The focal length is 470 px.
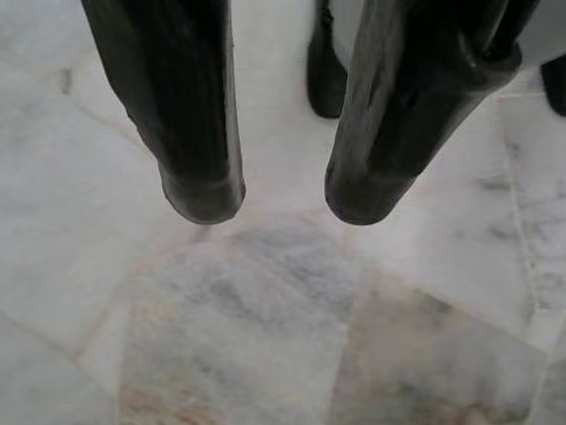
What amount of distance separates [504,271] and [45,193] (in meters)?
0.649

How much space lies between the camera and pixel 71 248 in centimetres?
62.9

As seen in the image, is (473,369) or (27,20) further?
(473,369)

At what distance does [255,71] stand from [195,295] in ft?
1.028

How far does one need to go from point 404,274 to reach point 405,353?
4.79 inches

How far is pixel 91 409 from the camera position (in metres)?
0.663

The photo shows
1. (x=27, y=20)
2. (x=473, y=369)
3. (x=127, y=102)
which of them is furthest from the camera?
(x=473, y=369)

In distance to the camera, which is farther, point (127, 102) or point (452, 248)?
point (452, 248)

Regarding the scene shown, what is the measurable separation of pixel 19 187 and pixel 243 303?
34.1cm

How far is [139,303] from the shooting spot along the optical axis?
642 mm

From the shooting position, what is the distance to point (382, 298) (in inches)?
25.82

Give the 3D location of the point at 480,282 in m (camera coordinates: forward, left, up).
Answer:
(0.661, -0.286, -0.102)

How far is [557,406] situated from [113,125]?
0.772m

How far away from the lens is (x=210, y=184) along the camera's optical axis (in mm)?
82

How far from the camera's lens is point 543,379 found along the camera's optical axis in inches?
27.10

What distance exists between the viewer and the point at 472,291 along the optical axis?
0.662 m

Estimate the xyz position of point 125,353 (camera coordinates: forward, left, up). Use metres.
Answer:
(0.653, 0.226, -0.204)

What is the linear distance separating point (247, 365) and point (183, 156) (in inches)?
25.01

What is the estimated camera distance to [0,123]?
0.603 meters

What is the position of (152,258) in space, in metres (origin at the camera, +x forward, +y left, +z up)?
(0.634, 0.180, -0.065)

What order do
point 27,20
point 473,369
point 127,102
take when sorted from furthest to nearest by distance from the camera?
point 473,369 > point 27,20 > point 127,102

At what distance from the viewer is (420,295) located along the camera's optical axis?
2.161ft
